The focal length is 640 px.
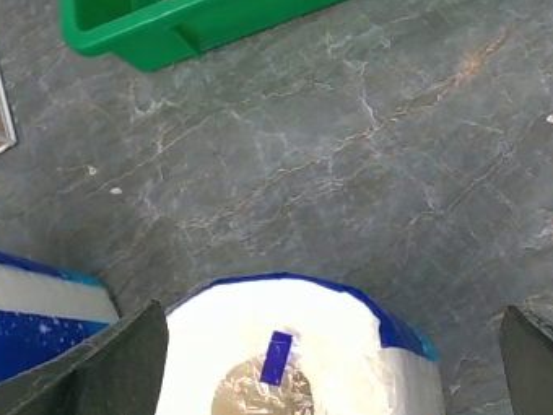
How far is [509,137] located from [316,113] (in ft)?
0.371

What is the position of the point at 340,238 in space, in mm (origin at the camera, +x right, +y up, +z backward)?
(36, -17, -352)

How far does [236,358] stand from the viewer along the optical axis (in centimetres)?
23.7

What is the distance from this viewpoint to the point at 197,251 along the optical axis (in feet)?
1.257

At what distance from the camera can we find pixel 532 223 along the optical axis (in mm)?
315

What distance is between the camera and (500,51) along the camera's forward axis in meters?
0.347

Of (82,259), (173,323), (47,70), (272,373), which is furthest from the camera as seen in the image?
(47,70)

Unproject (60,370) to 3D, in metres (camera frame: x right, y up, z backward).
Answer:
(-0.035, -0.026, -0.106)

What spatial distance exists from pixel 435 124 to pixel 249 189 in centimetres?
11.4

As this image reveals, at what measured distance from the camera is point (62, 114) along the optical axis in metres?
0.452

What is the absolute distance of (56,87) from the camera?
1.513 feet

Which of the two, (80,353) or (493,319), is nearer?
(80,353)

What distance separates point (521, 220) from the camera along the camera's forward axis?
1.042 ft

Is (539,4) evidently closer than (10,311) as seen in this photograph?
No

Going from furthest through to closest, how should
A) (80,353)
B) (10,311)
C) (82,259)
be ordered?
1. (82,259)
2. (10,311)
3. (80,353)

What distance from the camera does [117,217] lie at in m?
0.411

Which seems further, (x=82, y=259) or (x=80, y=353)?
(x=82, y=259)

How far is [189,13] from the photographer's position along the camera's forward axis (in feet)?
1.192

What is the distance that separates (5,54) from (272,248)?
0.266m

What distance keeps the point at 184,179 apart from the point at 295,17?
122mm

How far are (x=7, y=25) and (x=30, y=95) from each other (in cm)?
6.8

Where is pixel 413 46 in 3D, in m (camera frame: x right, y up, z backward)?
(0.080, 0.094, -0.368)

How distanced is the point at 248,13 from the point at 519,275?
217 mm
